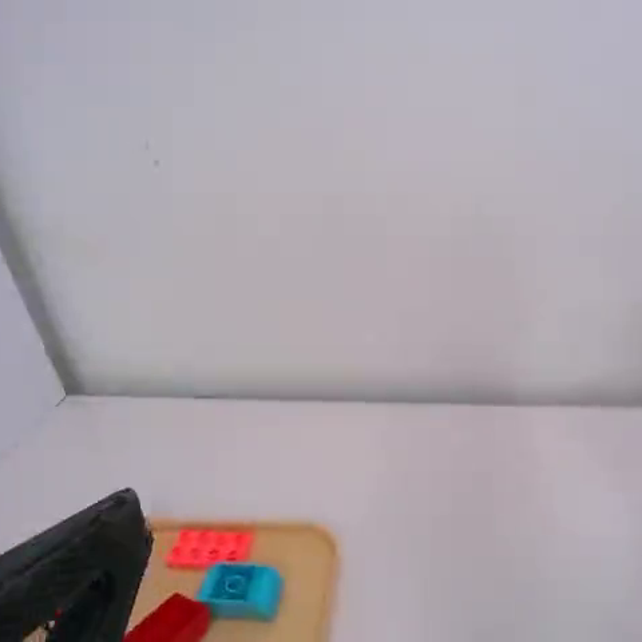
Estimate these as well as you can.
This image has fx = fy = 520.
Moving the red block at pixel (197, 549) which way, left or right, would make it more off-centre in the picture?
left
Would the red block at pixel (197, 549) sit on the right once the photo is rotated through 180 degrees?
yes
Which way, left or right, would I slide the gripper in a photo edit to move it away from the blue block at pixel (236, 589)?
right
